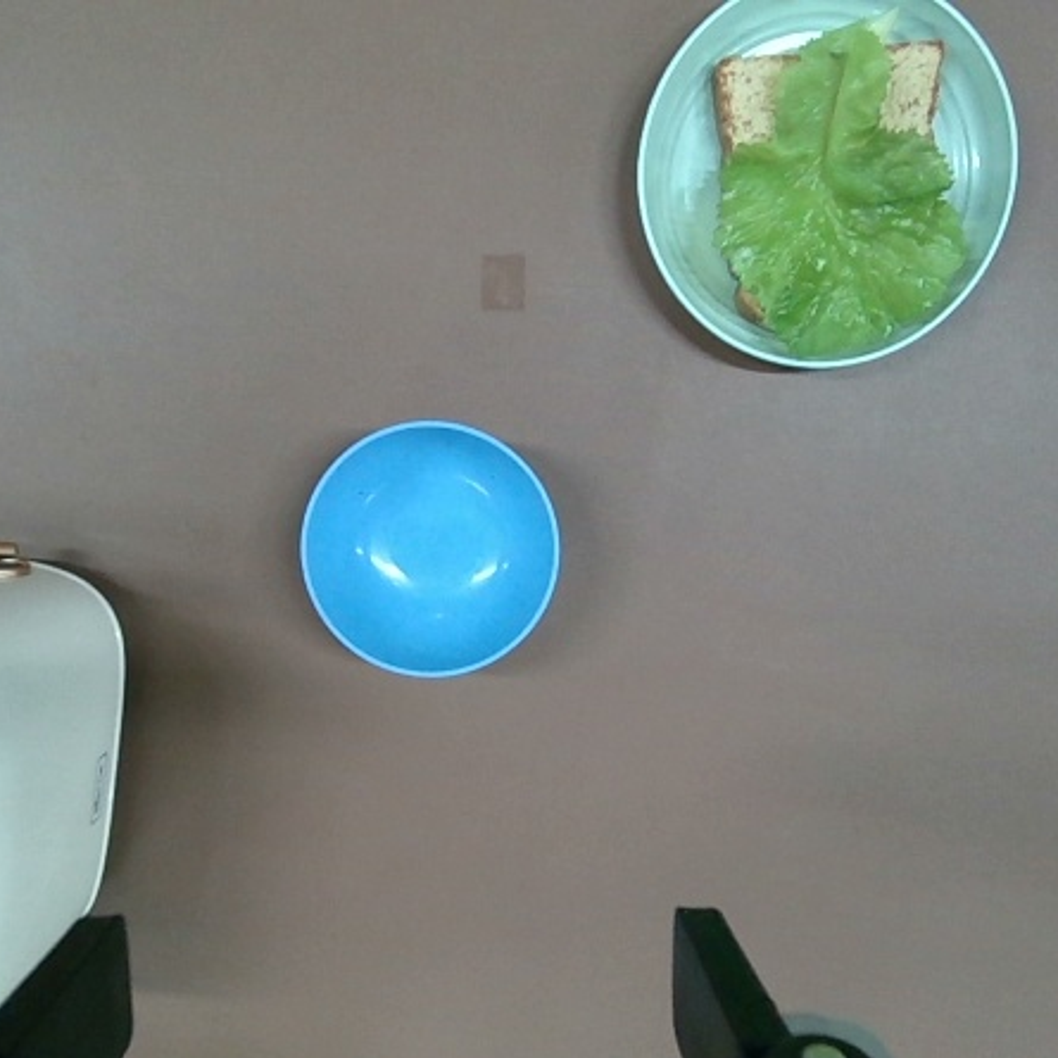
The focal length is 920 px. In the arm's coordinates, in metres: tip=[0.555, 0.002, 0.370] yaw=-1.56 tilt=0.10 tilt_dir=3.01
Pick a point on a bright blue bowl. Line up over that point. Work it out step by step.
Bright blue bowl: pixel (433, 545)
Spot straight below the gripper: (454, 574)
Offset right in the picture ≈ -0.011 m
Offset up in the picture ≈ 0.016 m
Picture right, in the arm's axes = (cos(yaw), sin(yaw)) = (cos(-1.56), sin(-1.56)) = (0.011, -1.000)
Picture up, in the arm's axes = (-sin(yaw), cos(yaw)) = (1.000, 0.011)
Move = offset right × picture right + offset up × picture up = -0.011 × (0.011, -1.000) + 0.016 × (1.000, 0.011) = (0.016, 0.011) m
New position = tip + move = (0.555, 0.002) + (0.016, 0.011) = (0.571, 0.013) m
Length of the move = √(0.016² + 0.011²) = 0.019 m
Lined up to begin with (within 0.02 m)? 0.019 < 0.02, so yes
